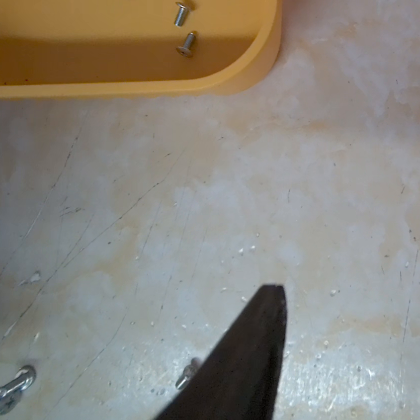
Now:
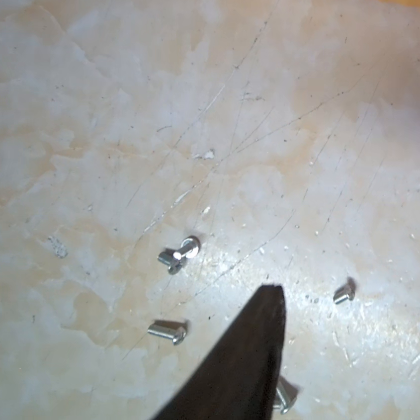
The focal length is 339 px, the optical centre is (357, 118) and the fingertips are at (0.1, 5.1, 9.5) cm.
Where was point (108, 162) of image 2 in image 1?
out of view
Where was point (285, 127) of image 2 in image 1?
[108, 230]
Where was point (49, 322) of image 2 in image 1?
out of view
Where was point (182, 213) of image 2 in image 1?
[13, 345]
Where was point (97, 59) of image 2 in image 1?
out of view
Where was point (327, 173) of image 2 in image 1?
[154, 262]
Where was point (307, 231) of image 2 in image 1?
[142, 325]
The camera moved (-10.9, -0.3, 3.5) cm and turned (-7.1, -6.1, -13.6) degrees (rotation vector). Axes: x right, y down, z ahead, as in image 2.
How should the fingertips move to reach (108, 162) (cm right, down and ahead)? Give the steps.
Match in image 1: out of view, so can't triangulate
Estimated depth ~ 22.9 cm
Right of the camera ~ -16.9 cm
Down from the camera ~ 2.8 cm
From the fingertips = (right, down, depth) - fingertips = (-16.9, 2.8, 22.9) - (0.1, 5.1, 9.5) = (-17.0, -2.3, 13.4) cm
Between the fingers? no
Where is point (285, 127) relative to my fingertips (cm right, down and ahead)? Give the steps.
Match in image 1: (108, 230)
Lens distortion: small
With the camera's turn undone = (108, 230) rotated by (7.1, 6.1, 13.6) degrees = (151, 128)
Parallax in x = 151 - 285 = -134 px
Pixels from centre = 151 - 357 = -206 px
Depth = (focal length * move right - pixels from centre * move ahead) / parallax = (339 * (-10.9) - (-206) * 3.5) / (-134) = (-3695.1 - (-721)) / (-134) = -2974.1 / (-134) = 22.2 cm
Right of the camera = (x - centre x) * depth / focal length = (285 - 357) * 22.2 / 339 = -4.7 cm
Down from the camera = (y - centre y) * depth / focal length = (127 - 118) * 22.2 / 339 = 0.6 cm
From the fingertips = (right, down, depth) - fingertips = (-4.7, 0.6, 22.2) - (0.1, 5.1, 9.5) = (-4.8, -4.5, 12.7) cm
Between the fingers? no
